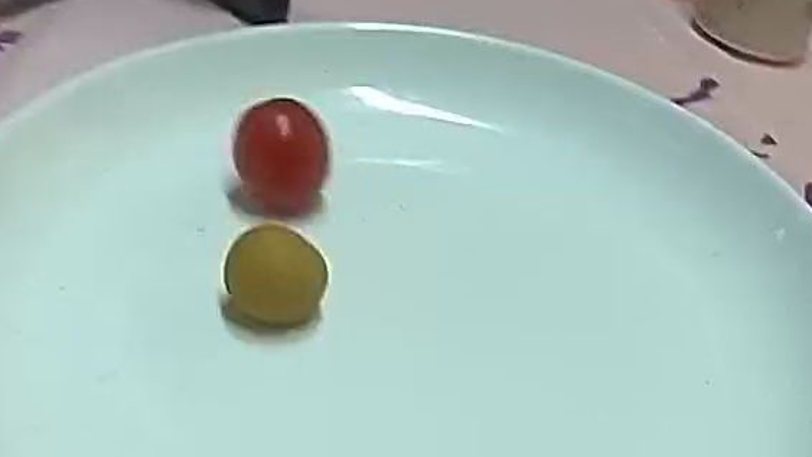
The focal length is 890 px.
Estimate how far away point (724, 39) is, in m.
0.401
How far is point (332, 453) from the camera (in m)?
0.205
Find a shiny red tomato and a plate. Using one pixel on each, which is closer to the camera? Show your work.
Shiny red tomato: at (280, 150), depth ≈ 25.3 cm
Plate: at (478, 451), depth ≈ 20.8 cm
Compare the depths: 20.8 < 25.3
Answer: plate
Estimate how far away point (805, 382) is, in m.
0.214
